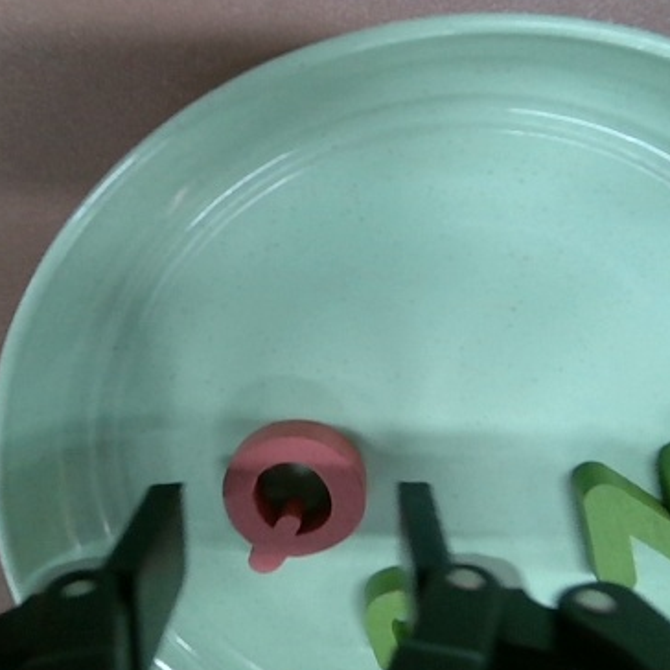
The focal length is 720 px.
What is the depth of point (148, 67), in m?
0.147
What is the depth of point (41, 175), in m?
0.155
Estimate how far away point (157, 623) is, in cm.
13.5
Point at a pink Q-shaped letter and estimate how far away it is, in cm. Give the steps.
Location: (284, 527)
Endpoints: (231, 516), (362, 458)
Size in the image = √((362 − 231)² + (516 − 458)²) = 143 px
Real size ≈ 3.3 cm
Distance from the camera = focal length × real size / size in the image = 720 × 3.3 / 143 = 16.6 cm
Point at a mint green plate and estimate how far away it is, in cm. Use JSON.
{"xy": [508, 247], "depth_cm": 15.0}
